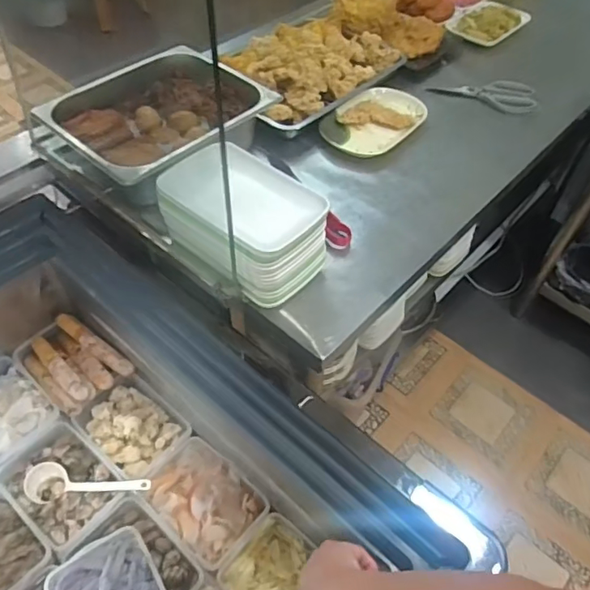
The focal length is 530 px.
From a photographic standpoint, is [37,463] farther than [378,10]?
No

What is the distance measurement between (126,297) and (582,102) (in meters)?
1.012

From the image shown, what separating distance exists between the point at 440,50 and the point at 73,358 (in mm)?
980

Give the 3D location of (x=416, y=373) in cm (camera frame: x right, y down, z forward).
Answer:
(35.6, 22.8, 153.3)

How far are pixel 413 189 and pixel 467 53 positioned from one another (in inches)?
19.71

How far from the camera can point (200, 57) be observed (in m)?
1.007

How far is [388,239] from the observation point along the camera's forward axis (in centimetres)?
81.6

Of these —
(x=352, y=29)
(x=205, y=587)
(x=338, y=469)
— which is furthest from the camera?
(x=352, y=29)

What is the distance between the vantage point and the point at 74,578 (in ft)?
2.206

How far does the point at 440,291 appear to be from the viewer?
1.428 metres

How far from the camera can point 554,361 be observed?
1.639 metres

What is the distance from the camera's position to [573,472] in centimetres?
135.3

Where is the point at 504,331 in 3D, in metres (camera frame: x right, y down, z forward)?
(0.683, 0.118, 1.715)

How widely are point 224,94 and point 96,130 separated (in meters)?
0.229

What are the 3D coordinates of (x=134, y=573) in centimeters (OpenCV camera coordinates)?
(-20.5, 35.7, 67.4)

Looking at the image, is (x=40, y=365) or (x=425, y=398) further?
(x=425, y=398)

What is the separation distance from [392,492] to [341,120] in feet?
2.187

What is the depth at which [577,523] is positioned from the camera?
49.98 inches

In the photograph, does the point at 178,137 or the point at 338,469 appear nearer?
the point at 338,469

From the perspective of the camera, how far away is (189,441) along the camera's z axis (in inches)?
33.61

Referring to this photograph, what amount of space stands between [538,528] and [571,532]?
0.241 feet

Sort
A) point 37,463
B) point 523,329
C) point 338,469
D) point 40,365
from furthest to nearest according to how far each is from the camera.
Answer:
point 523,329, point 40,365, point 37,463, point 338,469

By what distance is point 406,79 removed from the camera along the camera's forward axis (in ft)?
3.511
